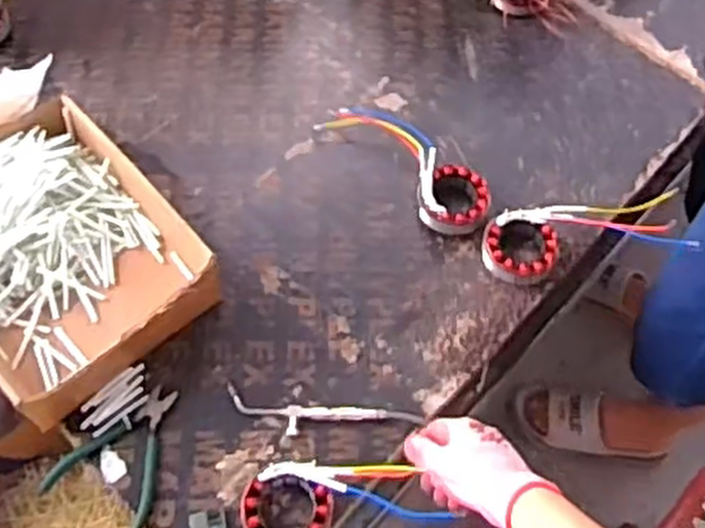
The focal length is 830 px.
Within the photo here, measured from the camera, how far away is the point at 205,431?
897mm

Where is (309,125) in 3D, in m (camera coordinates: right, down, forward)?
(-0.056, -0.185, 1.081)

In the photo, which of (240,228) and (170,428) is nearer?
(170,428)

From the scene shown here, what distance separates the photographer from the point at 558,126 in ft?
3.61

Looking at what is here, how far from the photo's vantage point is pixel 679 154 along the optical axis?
106.7 centimetres

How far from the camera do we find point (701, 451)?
4.561 ft

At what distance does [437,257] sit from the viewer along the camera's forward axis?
100.3cm

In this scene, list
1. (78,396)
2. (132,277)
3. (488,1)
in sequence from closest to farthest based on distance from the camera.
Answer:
1. (78,396)
2. (132,277)
3. (488,1)

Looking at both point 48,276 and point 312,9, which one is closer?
point 48,276

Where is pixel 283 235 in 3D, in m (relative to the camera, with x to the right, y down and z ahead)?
(-0.083, -0.037, 1.005)

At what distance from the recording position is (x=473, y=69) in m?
1.14

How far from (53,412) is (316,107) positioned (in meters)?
0.50

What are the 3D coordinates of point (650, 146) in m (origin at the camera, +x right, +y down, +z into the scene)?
(0.394, -0.157, 1.075)

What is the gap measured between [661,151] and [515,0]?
0.986 ft

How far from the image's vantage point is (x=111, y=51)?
1154 mm

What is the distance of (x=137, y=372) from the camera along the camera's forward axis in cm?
92.2

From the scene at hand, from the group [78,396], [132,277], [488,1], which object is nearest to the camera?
[78,396]

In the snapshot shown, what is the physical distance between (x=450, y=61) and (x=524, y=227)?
0.29 meters

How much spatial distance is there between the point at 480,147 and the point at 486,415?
518mm

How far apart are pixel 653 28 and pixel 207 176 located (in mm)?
681

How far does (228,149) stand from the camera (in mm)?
1071

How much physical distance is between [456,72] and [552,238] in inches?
12.11

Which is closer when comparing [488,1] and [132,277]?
[132,277]
